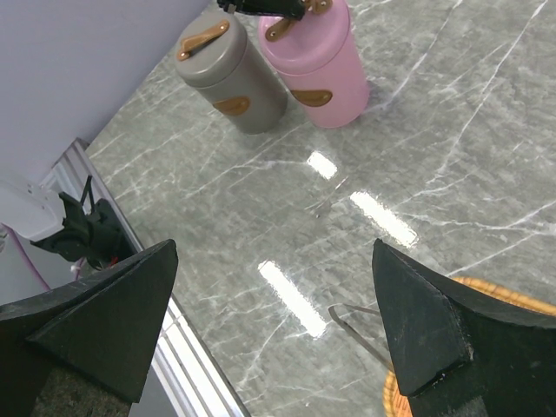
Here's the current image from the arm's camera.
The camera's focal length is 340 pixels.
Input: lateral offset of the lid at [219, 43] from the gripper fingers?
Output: Left by 8.1 cm.
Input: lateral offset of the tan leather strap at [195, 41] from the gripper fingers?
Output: Left by 11.2 cm.
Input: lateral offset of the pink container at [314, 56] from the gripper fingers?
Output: Right by 3.6 cm.
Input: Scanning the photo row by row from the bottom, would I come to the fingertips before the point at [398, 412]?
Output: No.
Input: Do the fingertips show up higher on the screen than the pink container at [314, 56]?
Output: No.
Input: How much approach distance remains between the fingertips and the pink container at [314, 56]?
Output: About 28.8 cm.
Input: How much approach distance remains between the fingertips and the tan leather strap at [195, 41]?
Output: About 36.1 cm.
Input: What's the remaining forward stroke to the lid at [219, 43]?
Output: About 35.4 cm.
